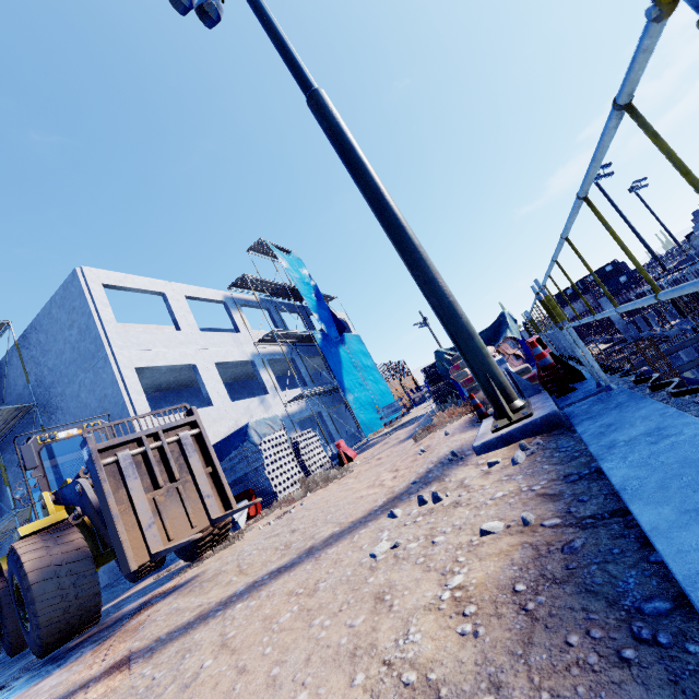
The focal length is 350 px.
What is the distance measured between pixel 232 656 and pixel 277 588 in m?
0.89

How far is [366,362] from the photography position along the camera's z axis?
28.8 metres

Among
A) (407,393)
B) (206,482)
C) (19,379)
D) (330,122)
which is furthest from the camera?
(407,393)

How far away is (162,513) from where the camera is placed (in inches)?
226

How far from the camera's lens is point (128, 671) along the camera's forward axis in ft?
10.2

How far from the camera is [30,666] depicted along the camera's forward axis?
19.7 ft

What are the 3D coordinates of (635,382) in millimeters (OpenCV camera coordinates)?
(3026, 353, 3703)

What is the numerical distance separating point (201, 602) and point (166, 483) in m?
2.33

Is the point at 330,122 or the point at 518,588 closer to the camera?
the point at 518,588

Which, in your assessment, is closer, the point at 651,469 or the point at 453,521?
the point at 651,469

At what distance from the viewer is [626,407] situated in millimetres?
2949

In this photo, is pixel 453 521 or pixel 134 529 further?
pixel 134 529

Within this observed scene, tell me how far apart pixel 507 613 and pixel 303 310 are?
27.7 metres

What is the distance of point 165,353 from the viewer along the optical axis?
50.0 feet

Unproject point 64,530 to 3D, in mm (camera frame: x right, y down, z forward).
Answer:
(-5088, 3232, 6250)

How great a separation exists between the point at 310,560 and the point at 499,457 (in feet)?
7.10

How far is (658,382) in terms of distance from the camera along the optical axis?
10.5 ft

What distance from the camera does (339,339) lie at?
2561 cm

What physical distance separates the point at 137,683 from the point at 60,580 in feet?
14.2

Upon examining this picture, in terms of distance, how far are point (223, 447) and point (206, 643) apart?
9.17m

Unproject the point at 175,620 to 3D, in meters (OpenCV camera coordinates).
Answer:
(-2.00, 3.11, 4.00)

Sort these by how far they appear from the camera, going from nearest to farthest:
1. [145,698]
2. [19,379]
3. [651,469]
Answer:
1. [651,469]
2. [145,698]
3. [19,379]

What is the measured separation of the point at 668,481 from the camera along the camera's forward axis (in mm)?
1663
